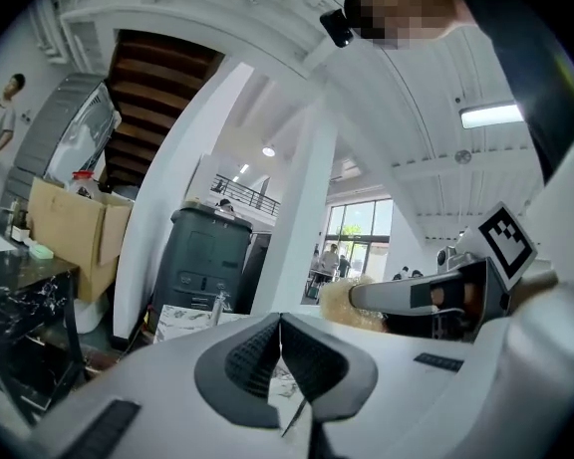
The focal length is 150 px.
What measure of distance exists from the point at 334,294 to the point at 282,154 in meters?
5.56

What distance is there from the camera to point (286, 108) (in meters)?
2.92

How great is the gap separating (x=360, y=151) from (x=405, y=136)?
2.070 ft

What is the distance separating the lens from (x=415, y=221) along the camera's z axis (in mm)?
3037

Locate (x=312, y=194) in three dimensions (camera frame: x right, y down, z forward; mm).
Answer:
(162, -222, 946)

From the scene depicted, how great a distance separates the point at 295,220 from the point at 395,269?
5370mm

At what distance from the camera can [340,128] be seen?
145.2cm

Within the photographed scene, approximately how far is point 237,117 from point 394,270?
6597 millimetres

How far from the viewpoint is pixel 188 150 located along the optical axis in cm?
98.5

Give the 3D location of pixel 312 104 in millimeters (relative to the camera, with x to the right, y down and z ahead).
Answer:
(259, -1227, 1243)

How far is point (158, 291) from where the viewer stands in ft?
2.31

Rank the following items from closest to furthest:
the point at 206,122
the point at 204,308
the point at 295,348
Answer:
the point at 295,348 → the point at 204,308 → the point at 206,122

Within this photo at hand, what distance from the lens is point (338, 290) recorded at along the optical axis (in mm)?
152

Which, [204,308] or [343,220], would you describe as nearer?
[204,308]

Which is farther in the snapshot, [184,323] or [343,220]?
[343,220]

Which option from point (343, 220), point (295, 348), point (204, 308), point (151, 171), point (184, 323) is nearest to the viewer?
point (295, 348)

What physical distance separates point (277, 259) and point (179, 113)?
2.05 meters

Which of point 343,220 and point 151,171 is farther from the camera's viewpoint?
point 343,220

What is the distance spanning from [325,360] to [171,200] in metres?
1.45

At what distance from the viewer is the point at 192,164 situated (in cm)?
143.1

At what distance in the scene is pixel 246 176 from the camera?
5.25 metres

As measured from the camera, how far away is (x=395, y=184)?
2160 mm

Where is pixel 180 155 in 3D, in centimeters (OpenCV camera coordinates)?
(-70.2, -50.8, 83.0)
